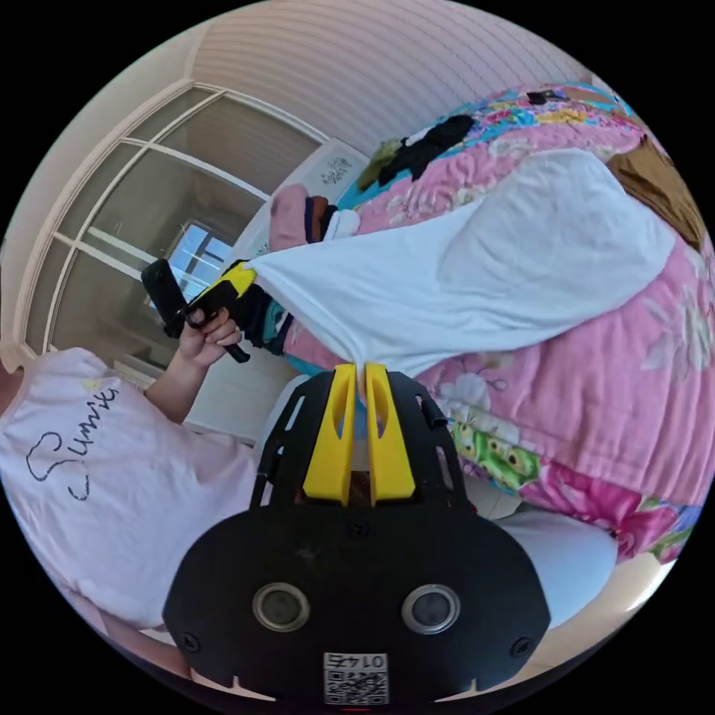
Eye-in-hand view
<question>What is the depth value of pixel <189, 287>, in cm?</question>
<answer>105.6 cm.</answer>
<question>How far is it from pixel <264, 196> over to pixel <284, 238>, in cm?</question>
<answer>100.6 cm.</answer>
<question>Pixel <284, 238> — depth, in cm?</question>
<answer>54.9 cm.</answer>
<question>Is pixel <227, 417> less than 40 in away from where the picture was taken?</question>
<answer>No.</answer>
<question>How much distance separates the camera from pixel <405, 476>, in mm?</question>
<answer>62 mm.</answer>
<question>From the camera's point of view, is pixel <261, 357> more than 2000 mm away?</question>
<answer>No.</answer>
